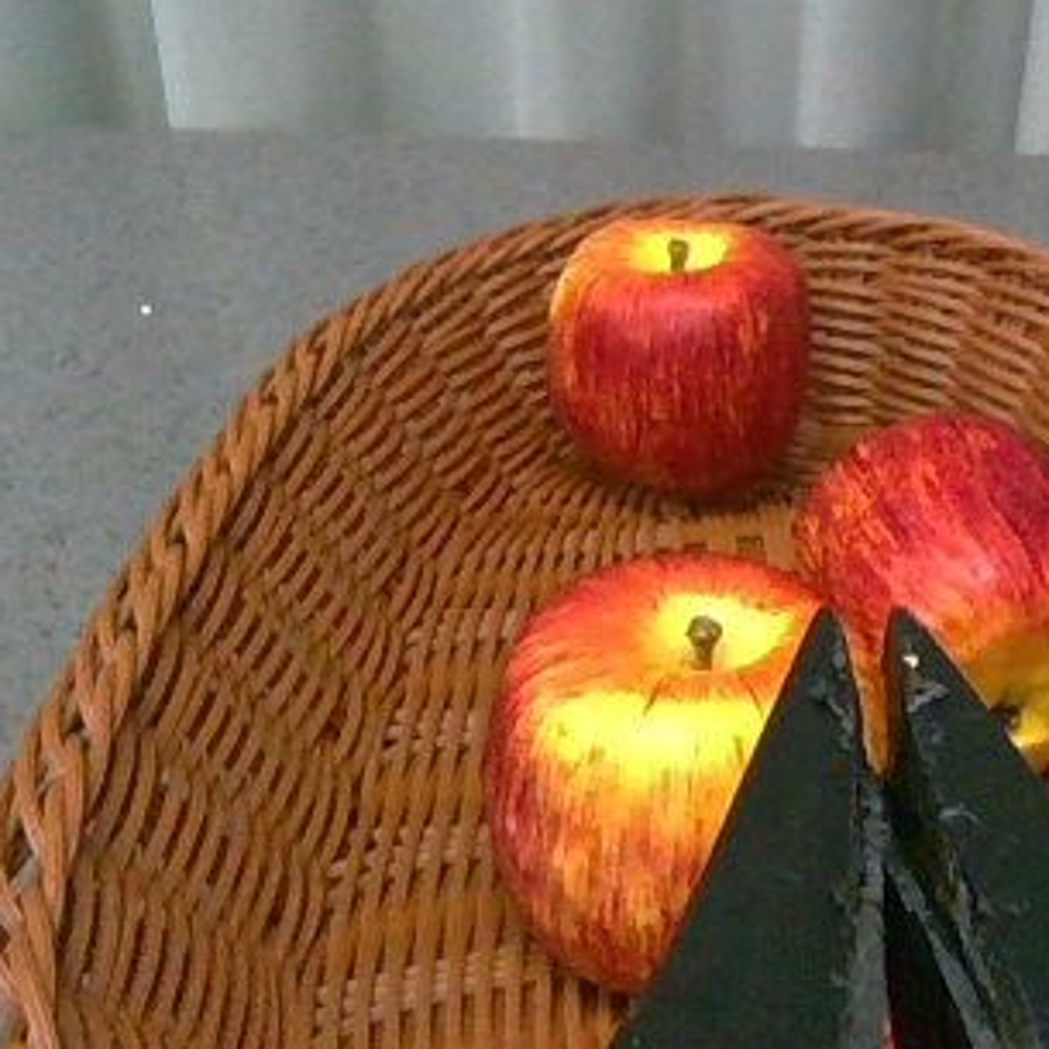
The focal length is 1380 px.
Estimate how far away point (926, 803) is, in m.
0.076
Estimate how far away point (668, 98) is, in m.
0.668
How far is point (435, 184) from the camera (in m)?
0.602
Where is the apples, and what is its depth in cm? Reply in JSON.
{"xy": [624, 751], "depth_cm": 21.3}
